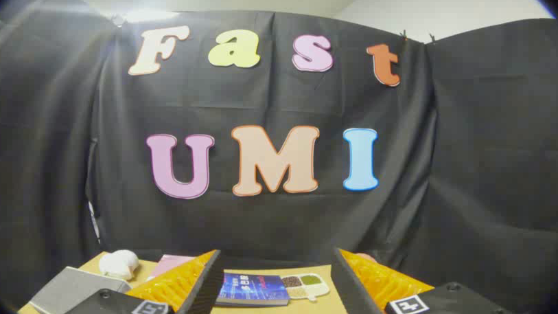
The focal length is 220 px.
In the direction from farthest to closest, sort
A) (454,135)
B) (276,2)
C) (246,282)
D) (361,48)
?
(276,2)
(361,48)
(454,135)
(246,282)

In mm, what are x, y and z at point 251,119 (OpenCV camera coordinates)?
(-111, -173, 899)

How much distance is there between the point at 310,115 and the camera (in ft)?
3.01

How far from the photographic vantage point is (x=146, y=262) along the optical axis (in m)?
0.75

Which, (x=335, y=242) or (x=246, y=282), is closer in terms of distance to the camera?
(x=246, y=282)

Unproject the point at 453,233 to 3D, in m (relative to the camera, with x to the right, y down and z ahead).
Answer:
(0.782, 0.382, 0.727)

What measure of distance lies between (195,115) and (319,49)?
2.097 feet

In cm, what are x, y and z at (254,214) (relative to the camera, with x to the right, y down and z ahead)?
(-10.2, 27.8, 91.5)

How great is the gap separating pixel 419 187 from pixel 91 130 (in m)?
1.61

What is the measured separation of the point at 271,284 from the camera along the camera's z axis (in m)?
0.63

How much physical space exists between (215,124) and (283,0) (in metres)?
1.95

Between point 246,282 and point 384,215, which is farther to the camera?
point 384,215

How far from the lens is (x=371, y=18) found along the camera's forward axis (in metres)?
1.42

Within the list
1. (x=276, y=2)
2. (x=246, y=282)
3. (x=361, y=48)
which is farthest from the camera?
(x=276, y=2)

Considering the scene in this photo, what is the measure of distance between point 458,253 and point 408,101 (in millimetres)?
852

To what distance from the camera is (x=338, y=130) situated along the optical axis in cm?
93.4

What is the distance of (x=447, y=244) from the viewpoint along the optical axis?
73.4 cm

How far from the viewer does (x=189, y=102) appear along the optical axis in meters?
0.88

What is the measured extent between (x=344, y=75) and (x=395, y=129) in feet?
1.22

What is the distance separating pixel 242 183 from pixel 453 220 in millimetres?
964

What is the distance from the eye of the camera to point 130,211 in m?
0.85

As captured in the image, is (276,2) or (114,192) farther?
(276,2)

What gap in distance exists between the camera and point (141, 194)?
0.86 meters
